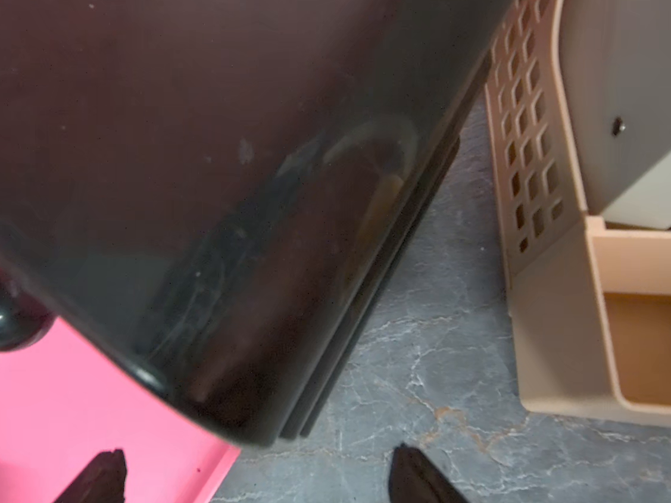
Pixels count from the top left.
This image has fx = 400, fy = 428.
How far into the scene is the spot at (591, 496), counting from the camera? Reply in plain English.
The camera sees the spot at (591, 496) at a depth of 0.241 meters.
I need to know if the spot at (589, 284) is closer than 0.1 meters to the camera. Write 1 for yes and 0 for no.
0
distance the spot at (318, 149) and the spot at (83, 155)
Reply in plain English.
The vector from the spot at (318, 149) to the spot at (83, 155) has a length of 0.067 meters.
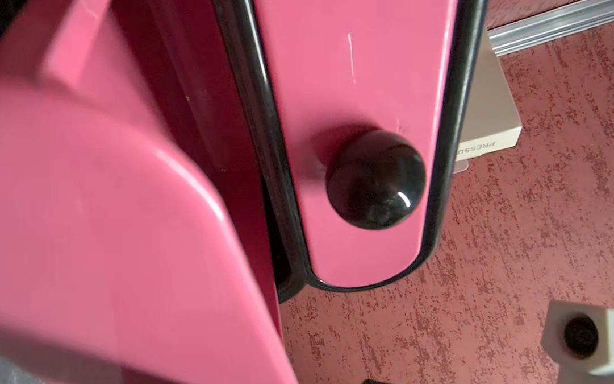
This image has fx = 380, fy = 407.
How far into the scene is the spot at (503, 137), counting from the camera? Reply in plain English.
The camera sees the spot at (503, 137) at a depth of 0.374 meters.
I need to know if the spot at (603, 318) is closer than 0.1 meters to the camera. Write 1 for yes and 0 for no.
0
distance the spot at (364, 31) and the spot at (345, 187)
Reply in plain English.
The vector from the spot at (364, 31) to the spot at (345, 187) has a length of 0.043 meters.
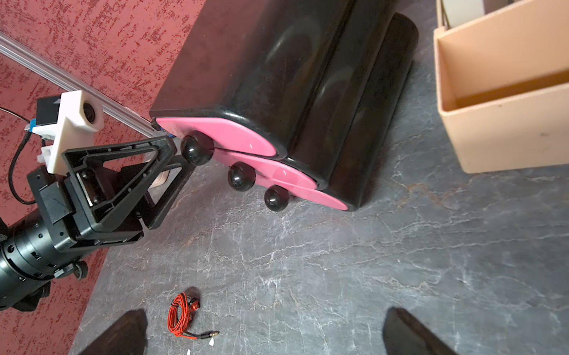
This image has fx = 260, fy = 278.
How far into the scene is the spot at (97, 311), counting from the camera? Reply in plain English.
The camera sees the spot at (97, 311) at a depth of 0.571 meters.
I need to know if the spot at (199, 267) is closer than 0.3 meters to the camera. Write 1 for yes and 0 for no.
0
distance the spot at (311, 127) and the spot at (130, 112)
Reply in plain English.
The vector from the spot at (311, 127) to the spot at (130, 112) has a length of 0.804 meters.
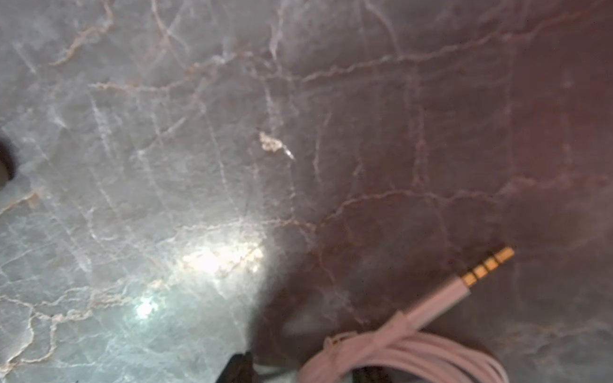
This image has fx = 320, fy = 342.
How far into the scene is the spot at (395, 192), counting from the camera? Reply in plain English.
The camera sees the spot at (395, 192) at a depth of 0.080 meters.
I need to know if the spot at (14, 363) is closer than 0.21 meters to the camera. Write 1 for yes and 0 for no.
1
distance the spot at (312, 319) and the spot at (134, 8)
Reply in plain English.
The vector from the spot at (312, 319) to the spot at (134, 8) has a length of 0.090 meters.
